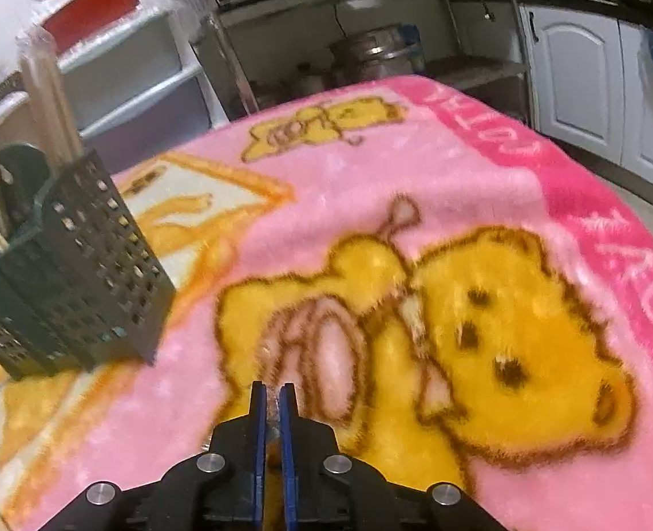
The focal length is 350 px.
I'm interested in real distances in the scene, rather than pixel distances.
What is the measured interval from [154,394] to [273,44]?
1171 millimetres

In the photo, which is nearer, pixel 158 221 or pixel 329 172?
pixel 329 172

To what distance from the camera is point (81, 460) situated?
142mm

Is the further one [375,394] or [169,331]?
[169,331]

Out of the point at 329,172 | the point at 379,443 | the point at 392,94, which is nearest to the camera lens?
the point at 379,443

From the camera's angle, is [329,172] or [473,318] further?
[329,172]

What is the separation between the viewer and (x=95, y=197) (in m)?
0.17

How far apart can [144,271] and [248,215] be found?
4.33 inches

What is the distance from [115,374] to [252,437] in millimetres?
158

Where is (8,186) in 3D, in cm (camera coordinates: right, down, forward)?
(-22.8, -6.9, 17.6)

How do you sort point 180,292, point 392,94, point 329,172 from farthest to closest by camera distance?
point 392,94, point 329,172, point 180,292

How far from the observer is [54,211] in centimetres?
13.5

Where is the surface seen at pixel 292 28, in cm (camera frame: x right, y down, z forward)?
(-8.0, -81.9, 100.6)

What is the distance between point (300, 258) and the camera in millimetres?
229

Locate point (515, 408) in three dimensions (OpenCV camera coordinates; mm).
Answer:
(81, 55, 121)

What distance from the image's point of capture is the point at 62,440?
0.15 metres

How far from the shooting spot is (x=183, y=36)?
620 mm

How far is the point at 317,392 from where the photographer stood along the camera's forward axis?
152mm

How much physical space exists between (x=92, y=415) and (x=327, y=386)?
0.15 meters

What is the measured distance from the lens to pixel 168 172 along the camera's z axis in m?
0.47

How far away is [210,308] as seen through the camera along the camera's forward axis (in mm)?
214

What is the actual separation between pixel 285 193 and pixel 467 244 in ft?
0.54

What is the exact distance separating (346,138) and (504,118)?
7.16 inches
